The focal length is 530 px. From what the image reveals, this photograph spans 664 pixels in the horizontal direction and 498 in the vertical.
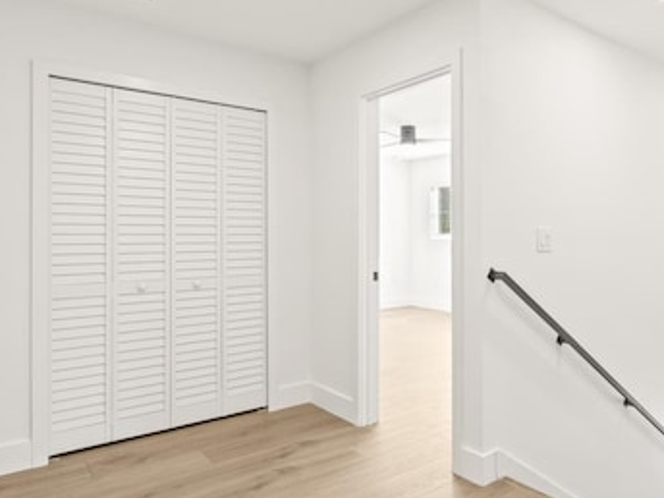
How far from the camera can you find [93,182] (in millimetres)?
3324

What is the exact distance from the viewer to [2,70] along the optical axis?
3071 mm

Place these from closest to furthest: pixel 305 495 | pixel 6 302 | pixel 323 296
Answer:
pixel 305 495
pixel 6 302
pixel 323 296

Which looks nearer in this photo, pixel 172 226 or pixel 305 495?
pixel 305 495

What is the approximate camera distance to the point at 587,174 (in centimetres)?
295

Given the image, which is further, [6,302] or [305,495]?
[6,302]

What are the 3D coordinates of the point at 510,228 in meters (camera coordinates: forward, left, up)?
(2.55, -0.91, 0.10)

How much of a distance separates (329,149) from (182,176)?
944 mm

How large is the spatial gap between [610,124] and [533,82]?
0.86 meters

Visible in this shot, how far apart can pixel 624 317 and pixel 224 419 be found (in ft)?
8.91

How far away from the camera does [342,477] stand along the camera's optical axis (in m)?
2.67

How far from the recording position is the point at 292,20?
10.3 feet

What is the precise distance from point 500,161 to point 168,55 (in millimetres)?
2181

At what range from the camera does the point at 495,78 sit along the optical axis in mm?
2489

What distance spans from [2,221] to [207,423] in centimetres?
164

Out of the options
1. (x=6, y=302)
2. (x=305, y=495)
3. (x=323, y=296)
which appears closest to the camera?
(x=305, y=495)

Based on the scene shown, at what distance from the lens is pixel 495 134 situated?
8.16ft

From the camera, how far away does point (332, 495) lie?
2.51 metres

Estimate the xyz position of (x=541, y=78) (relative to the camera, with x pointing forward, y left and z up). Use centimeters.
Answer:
(270, -115, 94)

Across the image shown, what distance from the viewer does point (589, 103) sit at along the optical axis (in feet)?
9.78

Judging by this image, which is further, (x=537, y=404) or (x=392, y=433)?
(x=392, y=433)

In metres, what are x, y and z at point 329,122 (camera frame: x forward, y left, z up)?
(3.71, -0.01, 0.88)

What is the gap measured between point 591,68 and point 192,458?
3.25 metres
